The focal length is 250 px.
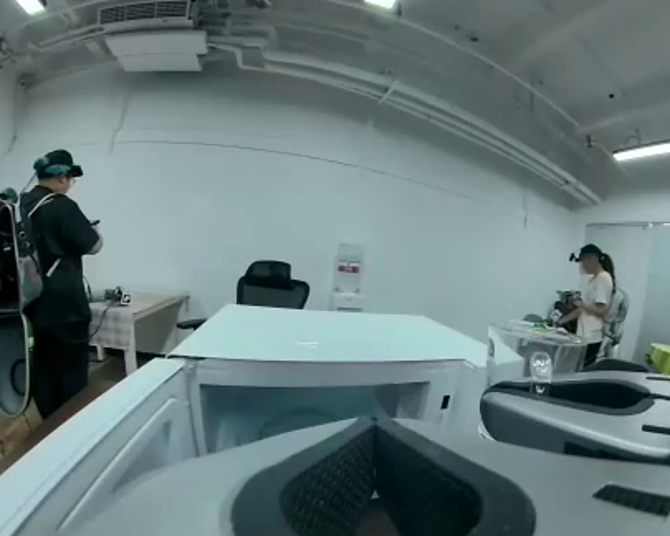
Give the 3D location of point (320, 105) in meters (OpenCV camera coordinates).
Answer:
(-0.191, -1.709, 2.436)

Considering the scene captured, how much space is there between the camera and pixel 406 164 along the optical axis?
2.612 m

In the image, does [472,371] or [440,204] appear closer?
[472,371]

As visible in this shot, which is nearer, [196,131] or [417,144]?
[196,131]

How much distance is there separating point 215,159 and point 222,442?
252.4cm

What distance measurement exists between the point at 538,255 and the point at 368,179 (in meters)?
2.814

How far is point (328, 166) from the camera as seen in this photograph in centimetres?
246.6

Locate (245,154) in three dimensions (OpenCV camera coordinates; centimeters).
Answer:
(-87.2, -109.6, 232.3)

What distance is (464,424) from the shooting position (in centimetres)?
28.1

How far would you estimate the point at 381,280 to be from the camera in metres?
2.576

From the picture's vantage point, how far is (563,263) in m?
3.161

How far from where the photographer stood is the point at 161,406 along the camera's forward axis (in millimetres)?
176

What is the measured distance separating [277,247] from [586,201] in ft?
15.462

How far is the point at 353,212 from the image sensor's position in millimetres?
2513

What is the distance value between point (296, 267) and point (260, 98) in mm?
1770

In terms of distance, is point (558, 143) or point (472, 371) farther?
point (558, 143)

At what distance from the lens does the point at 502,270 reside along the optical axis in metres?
2.879

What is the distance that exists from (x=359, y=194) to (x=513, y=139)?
1862 mm

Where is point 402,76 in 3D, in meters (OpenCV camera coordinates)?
(0.644, -2.042, 2.273)

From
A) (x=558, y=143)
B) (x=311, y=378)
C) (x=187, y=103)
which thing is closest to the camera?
(x=311, y=378)

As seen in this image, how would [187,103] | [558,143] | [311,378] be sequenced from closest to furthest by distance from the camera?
1. [311,378]
2. [187,103]
3. [558,143]

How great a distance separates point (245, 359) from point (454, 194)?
120.35 inches

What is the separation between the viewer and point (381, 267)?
257.2cm
